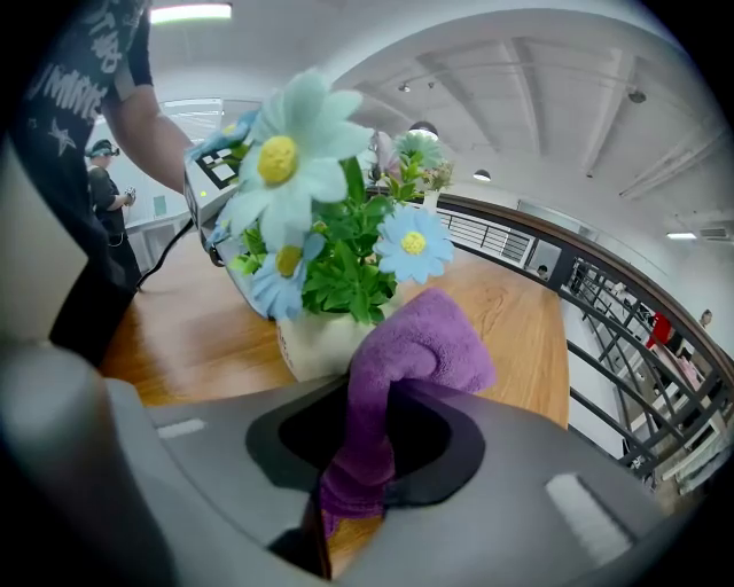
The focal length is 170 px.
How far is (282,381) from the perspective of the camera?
0.441ft

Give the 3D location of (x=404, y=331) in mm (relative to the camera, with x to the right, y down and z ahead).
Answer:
(20, 24, 98)

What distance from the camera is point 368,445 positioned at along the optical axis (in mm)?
88

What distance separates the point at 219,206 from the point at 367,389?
20.7cm

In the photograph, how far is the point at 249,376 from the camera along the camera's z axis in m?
0.130

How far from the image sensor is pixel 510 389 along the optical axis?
14.8 centimetres

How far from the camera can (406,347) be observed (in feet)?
0.310

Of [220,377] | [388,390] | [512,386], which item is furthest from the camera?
[512,386]

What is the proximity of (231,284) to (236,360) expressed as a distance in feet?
0.549

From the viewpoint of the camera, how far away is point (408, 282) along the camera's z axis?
340 mm

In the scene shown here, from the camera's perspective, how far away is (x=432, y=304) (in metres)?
0.105

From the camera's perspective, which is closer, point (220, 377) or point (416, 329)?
point (416, 329)

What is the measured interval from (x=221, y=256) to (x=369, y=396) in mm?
181

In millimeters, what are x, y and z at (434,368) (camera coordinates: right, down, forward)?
(38, 46, 93)

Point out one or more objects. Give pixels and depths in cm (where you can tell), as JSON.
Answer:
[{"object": "pot", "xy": [315, 338]}, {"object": "purple cloth", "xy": [396, 377], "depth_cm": 9.0}]

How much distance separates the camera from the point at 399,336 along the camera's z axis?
97 mm

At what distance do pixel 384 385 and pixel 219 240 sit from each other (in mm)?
191

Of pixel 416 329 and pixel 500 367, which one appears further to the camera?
pixel 500 367
